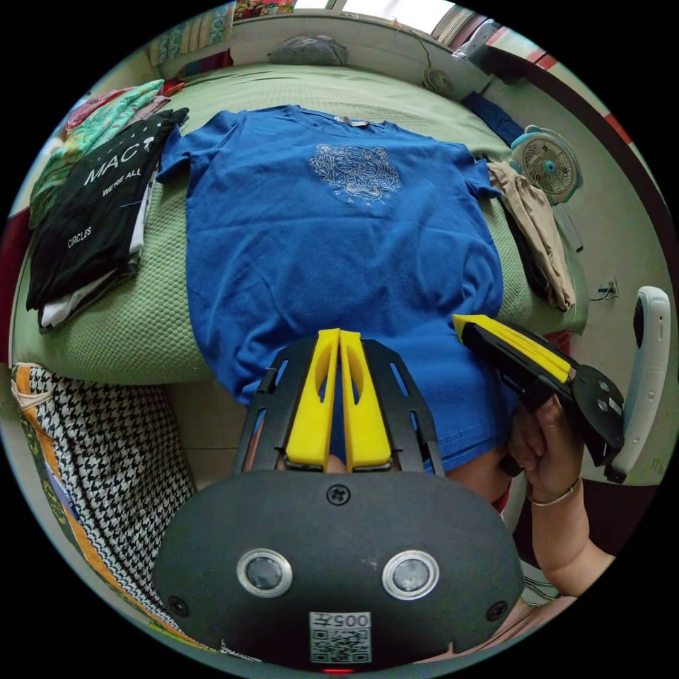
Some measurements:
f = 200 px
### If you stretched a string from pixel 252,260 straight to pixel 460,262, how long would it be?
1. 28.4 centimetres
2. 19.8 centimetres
1.

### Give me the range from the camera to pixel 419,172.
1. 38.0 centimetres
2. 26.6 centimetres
2.

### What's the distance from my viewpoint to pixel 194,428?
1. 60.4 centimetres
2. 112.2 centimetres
1.

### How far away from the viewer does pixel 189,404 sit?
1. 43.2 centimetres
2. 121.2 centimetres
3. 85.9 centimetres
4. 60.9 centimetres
4.

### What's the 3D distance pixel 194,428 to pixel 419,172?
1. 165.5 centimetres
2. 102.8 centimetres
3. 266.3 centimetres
2.

